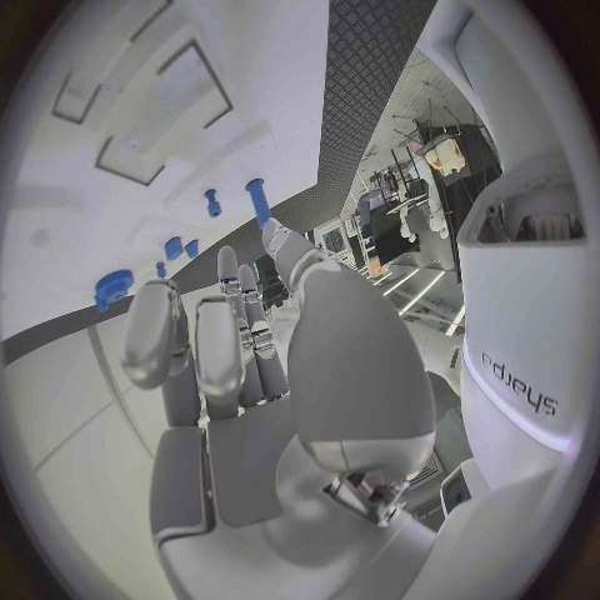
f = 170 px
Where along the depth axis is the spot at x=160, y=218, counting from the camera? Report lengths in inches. 5.0
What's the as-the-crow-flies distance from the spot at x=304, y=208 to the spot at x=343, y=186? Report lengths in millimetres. 96
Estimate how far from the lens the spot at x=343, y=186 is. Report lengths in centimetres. 33.2
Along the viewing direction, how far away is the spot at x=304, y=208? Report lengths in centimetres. 35.3
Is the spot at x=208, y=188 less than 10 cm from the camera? nope
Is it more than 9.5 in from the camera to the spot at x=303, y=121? nope
